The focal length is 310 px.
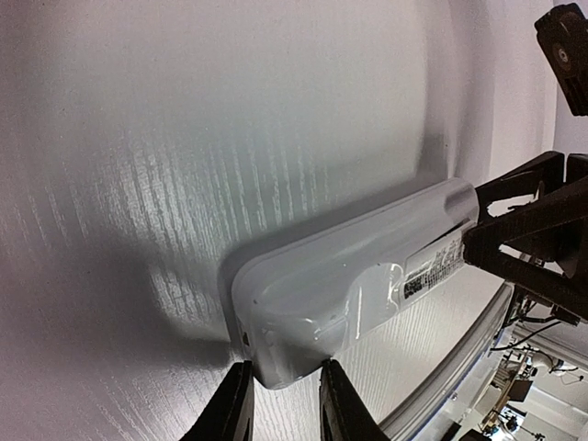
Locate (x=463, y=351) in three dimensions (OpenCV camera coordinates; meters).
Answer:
(0.197, 0.150, 0.286)

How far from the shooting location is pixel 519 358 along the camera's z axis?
7.159ft

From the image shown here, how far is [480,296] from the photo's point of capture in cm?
27.6

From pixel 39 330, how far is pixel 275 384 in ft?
0.223

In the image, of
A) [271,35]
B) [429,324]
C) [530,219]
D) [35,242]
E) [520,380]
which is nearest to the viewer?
[35,242]

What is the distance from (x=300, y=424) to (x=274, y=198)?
0.121 meters

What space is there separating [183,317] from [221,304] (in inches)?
0.48

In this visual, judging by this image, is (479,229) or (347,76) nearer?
(347,76)

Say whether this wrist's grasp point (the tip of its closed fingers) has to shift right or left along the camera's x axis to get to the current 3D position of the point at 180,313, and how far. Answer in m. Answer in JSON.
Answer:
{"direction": "left", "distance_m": 0.029}

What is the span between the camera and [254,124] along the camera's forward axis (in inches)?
3.10

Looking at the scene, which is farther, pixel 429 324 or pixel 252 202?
pixel 429 324

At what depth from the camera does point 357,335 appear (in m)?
0.097

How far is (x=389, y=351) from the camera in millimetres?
168

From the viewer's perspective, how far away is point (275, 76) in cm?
7.8

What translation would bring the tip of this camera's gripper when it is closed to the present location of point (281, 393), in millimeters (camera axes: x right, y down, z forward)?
(-1, 22, 24)

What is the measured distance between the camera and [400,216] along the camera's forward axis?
0.110m

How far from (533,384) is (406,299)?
335.5 cm

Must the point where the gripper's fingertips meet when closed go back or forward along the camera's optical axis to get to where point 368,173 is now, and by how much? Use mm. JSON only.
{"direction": "forward", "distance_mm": 17}

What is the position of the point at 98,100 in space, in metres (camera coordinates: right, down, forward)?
(-0.039, -0.024, 0.055)

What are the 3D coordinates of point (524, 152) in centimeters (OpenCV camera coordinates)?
(25.6, -6.7, 26.3)

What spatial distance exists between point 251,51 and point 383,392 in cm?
21.6

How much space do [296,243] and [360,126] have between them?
0.045 meters

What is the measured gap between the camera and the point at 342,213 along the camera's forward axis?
0.353ft

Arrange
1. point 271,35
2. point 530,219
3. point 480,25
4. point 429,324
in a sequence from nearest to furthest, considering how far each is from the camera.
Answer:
point 271,35
point 530,219
point 480,25
point 429,324

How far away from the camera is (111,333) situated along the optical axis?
6.9 cm

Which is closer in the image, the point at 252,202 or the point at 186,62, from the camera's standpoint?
the point at 186,62

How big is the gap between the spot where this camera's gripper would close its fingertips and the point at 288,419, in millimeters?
56
